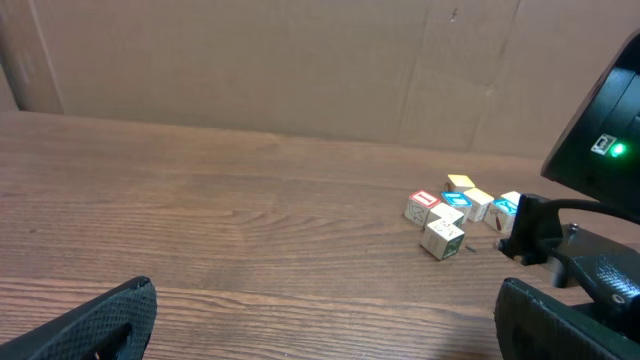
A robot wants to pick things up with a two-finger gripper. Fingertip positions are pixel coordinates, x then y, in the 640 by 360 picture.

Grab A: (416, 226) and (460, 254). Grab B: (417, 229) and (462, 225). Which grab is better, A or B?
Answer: A

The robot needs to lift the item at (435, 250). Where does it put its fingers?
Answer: [[401, 209], [464, 249]]

